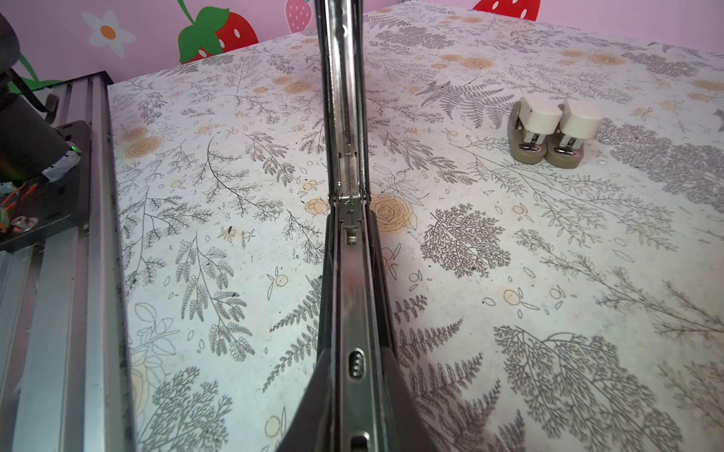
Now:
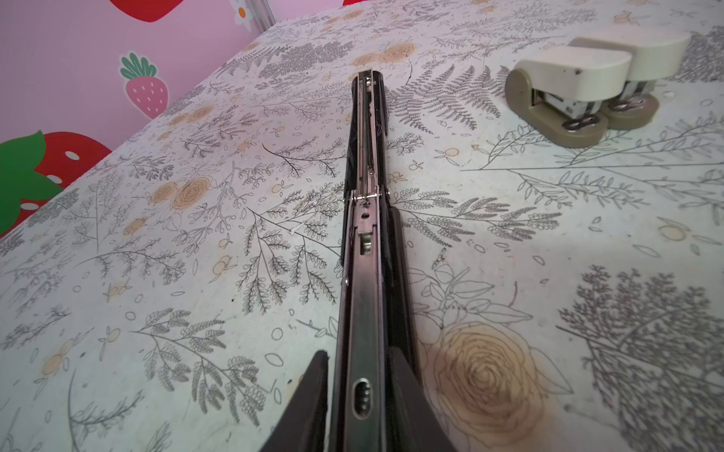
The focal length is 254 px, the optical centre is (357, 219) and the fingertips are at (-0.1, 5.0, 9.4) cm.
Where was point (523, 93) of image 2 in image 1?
[514, 118]
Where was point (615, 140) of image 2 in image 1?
[543, 167]
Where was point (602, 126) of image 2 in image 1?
[539, 155]
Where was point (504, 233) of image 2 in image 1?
[442, 176]
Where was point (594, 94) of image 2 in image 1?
[533, 128]
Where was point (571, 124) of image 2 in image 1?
[524, 146]
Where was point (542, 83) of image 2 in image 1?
[521, 114]
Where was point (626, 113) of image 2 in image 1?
[560, 156]
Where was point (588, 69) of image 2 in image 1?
[535, 111]
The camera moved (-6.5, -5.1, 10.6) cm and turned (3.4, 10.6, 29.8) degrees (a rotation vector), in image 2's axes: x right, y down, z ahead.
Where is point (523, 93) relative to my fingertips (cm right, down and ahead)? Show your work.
Same point in image 1: (514, 118)
Lens distortion: small
Corrected for the turn = (514, 118) rotated by (-3.4, -10.6, -29.8) degrees = (396, 94)
Shift in x = 396 - 523 = -127 px
Pixels from centre = 396 - 357 = 39 px
Depth = (focal length * move right - pixels from centre * move ahead) / shift = (254 * (-6.5) - 39 * 10.6) / (-127) = (-1651 - 413.4) / (-127) = -2064.4 / (-127) = 16.3 cm
Right of the camera ≈ 10.7 cm
Down from the camera ≈ -7.5 cm
From the fingertips = (right, down, depth) - fingertips = (10.7, -7.5, 16.3) - (-0.1, 5.0, 9.4) = (10.8, -12.5, 6.9) cm
Between the fingers? no
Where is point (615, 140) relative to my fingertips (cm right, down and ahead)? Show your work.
Same point in image 1: (543, 167)
Lens distortion: small
Corrected for the turn = (543, 167) rotated by (-3.4, -10.6, -29.8) degrees = (439, 121)
Shift in x = 439 - 615 = -176 px
Pixels from centre = 439 - 357 = 82 px
Depth = (focal length * move right - pixels from centre * move ahead) / shift = (254 * (-6.5) - 82 * 10.6) / (-176) = (-1651 - 869.2) / (-176) = -2520.2 / (-176) = 14.3 cm
Right of the camera ≈ 14.6 cm
Down from the camera ≈ -4.2 cm
From the fingertips = (right, down, depth) - fingertips = (14.6, -4.2, 14.3) - (-0.1, 5.0, 9.4) = (14.7, -9.2, 4.9) cm
Between the fingers? no
